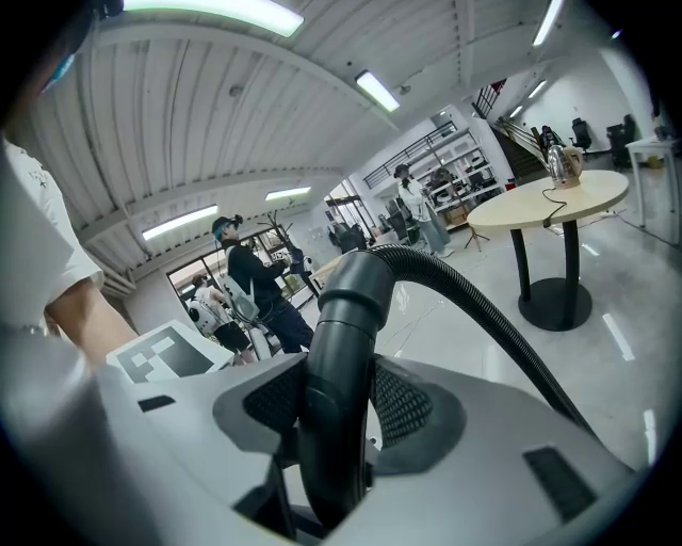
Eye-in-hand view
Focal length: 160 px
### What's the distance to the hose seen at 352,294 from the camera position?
Approx. 10.0 cm.

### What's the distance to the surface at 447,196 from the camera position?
Approx. 297.7 cm.

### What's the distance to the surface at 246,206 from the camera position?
Approx. 332.3 cm.

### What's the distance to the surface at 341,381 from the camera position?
Approx. 8.4 cm.

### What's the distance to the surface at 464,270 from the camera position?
Approx. 170.2 cm.

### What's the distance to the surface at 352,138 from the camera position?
Approx. 282.8 cm.

